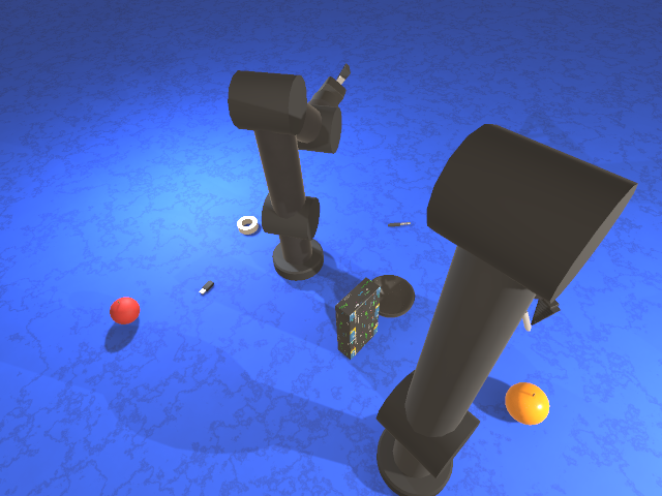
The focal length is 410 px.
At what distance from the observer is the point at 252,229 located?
1.136 meters

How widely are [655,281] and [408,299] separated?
596 mm

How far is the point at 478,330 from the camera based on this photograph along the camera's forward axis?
36.9cm

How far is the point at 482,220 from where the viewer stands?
0.958ft

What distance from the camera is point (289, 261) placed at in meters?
1.015

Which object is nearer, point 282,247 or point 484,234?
point 484,234

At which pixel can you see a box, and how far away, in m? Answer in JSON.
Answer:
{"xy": [357, 317], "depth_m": 0.777}

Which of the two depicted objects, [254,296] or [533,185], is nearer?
[533,185]

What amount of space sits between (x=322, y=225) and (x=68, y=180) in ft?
2.880

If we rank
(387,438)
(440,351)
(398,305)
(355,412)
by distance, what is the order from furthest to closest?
(398,305) > (355,412) > (387,438) > (440,351)

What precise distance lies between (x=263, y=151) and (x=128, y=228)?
0.631 meters

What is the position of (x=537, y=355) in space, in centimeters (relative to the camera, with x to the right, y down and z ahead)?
(43.6, 22.8, 86.1)

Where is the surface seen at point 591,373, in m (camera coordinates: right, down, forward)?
(0.530, 0.256, 0.831)

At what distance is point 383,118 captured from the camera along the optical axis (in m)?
1.515

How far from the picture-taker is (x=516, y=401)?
0.742 m

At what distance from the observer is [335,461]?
29.24 inches

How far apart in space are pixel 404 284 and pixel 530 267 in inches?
27.05

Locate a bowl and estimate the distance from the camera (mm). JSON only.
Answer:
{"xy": [394, 296], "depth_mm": 974}

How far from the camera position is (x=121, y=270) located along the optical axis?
1.074m
